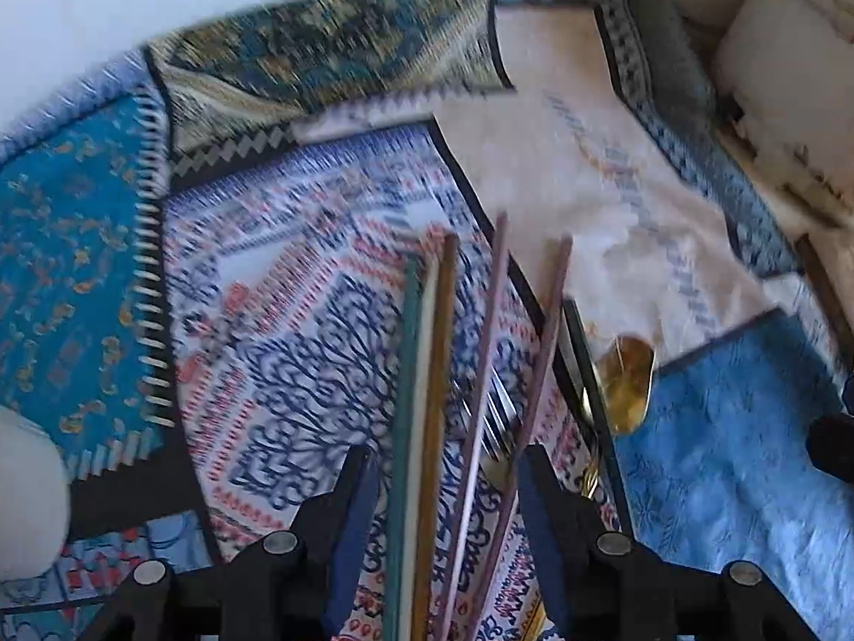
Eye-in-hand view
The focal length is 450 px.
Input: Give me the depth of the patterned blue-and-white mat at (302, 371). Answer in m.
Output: 0.188 meters.
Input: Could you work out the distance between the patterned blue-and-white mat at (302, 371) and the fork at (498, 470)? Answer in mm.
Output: 94 millimeters.
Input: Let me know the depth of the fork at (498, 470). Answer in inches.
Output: 7.2 inches.
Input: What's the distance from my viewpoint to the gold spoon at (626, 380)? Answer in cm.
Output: 19.5 centimeters.
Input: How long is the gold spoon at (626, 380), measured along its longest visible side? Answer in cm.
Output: 4.5 centimeters.
